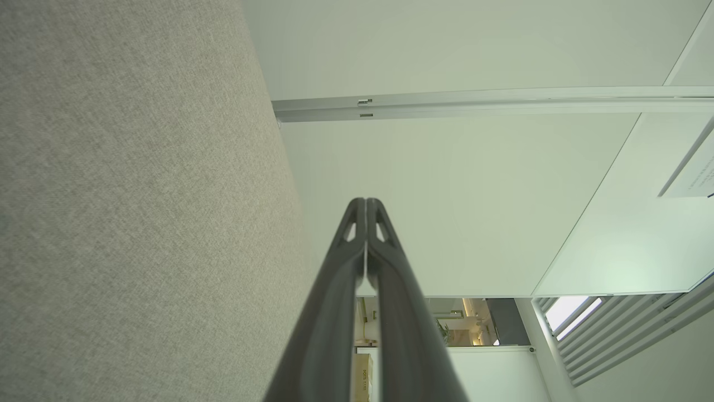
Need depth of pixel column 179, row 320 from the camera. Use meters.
0.192 meters

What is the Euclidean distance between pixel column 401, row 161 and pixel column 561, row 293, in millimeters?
978 millimeters

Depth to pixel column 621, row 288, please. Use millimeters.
1103 millimeters

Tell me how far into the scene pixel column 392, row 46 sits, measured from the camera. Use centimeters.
61.0 centimeters

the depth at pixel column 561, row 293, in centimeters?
114.9 centimeters

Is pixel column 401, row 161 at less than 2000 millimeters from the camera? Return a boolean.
true

